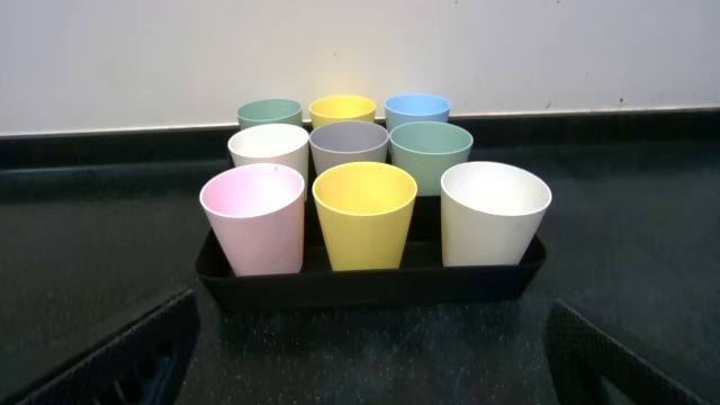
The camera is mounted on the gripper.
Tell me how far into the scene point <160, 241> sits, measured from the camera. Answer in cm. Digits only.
37.2
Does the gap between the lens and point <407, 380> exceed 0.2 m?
yes
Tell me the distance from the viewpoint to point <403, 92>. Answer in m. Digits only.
0.500
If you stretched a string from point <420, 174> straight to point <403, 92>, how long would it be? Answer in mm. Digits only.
199
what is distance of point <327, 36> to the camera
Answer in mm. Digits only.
463
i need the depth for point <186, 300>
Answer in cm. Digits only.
9.1
